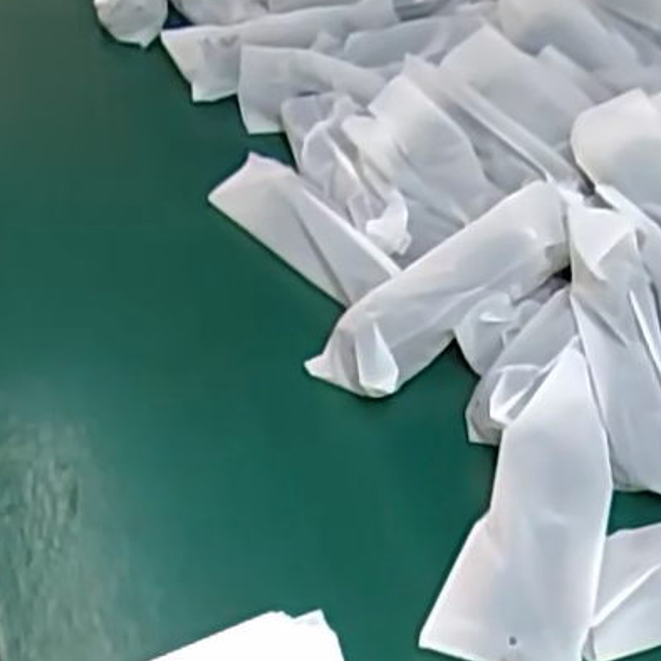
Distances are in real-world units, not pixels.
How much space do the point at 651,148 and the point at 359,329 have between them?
7.19 inches

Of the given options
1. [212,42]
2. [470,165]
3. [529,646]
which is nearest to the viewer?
[529,646]

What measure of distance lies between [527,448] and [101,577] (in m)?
0.188

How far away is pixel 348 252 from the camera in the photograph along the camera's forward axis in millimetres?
547

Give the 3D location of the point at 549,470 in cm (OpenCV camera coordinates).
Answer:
(9.6, 6.2, 46.4)

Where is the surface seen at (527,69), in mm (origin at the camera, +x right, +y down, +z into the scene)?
(114, -151, 603)

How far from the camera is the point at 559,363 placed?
0.492m

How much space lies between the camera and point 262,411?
0.562m

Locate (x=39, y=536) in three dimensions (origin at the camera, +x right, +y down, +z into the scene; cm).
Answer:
(-11.8, 8.3, 45.3)

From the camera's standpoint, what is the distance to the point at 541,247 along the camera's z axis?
52.8cm

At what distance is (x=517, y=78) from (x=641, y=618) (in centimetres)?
31.9

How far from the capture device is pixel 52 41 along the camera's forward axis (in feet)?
2.402

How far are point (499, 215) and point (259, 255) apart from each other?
0.140m

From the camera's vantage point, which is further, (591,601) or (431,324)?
(431,324)

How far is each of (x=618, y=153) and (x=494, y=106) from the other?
0.086m

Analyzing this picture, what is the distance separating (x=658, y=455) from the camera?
47.9 cm

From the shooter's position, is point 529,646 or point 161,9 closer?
point 529,646

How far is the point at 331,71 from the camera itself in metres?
0.660

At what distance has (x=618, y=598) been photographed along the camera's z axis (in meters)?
0.427

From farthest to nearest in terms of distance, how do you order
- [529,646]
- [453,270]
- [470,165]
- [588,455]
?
[470,165]
[453,270]
[588,455]
[529,646]

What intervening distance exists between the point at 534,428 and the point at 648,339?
0.074 m

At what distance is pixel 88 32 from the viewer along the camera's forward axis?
2.389ft
